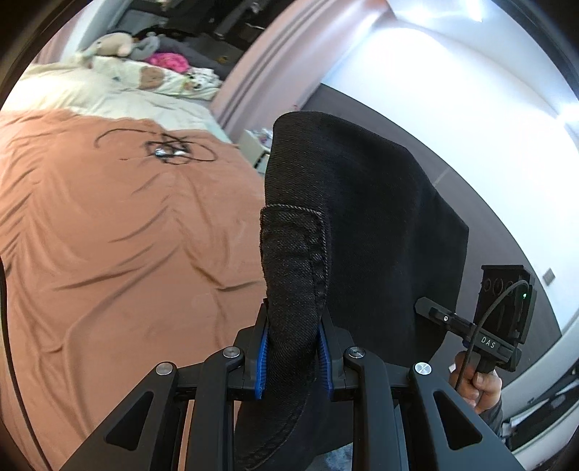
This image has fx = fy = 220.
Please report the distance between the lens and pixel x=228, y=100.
118.1 cm
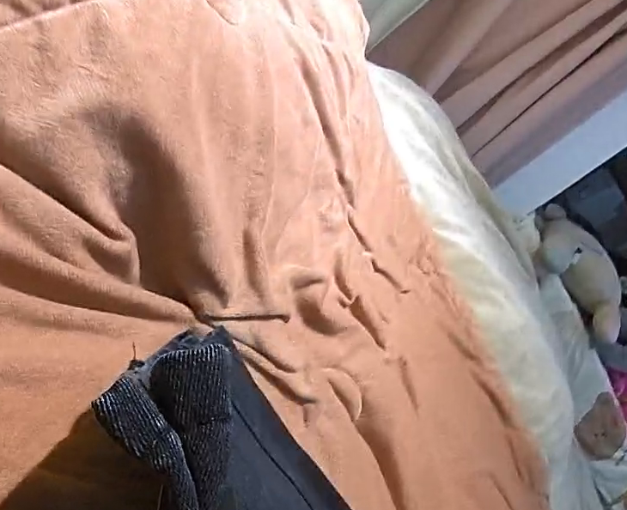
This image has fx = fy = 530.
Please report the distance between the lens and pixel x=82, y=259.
25.3 cm
